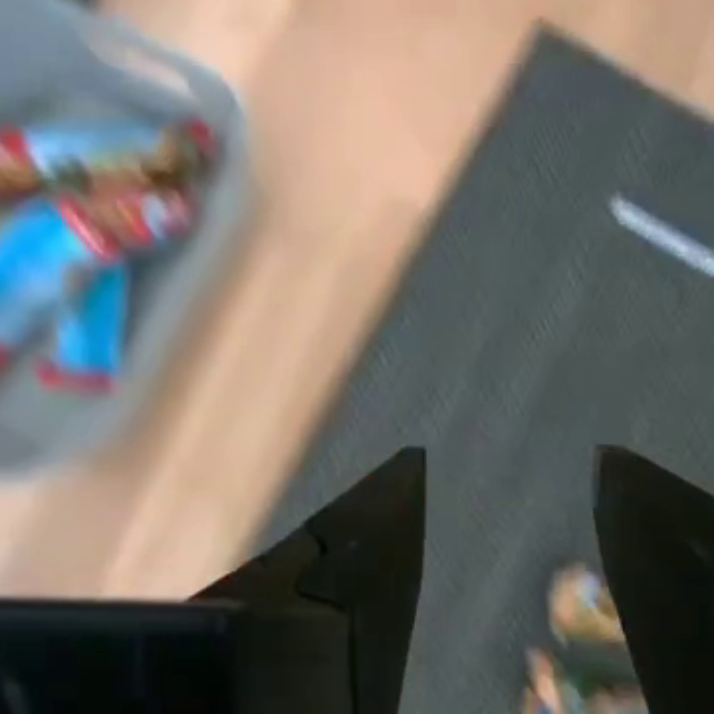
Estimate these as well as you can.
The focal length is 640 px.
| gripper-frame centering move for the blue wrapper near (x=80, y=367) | 179 mm left, 50 mm down |
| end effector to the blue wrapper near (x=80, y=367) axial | 188 mm |
